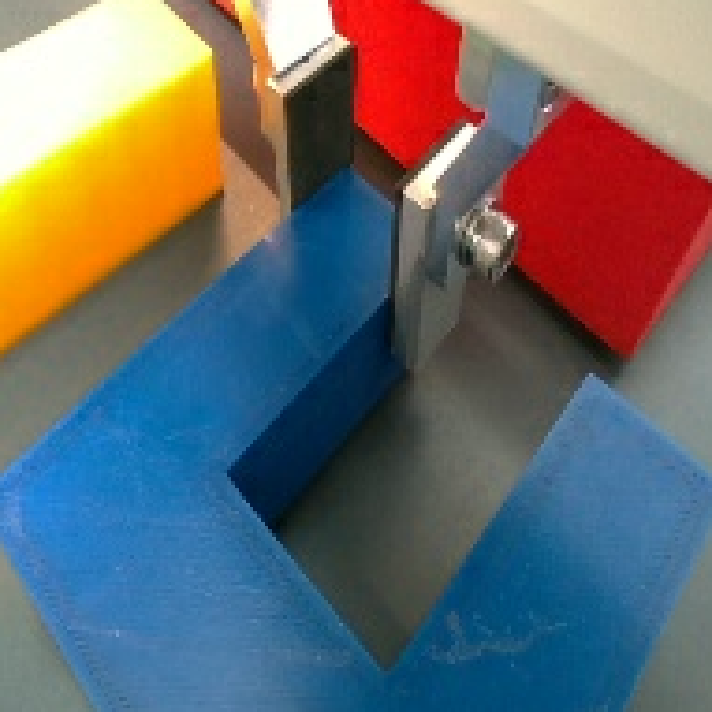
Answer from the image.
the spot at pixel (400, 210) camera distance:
5 inches
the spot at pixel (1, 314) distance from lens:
6 inches
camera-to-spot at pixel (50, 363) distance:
6 inches
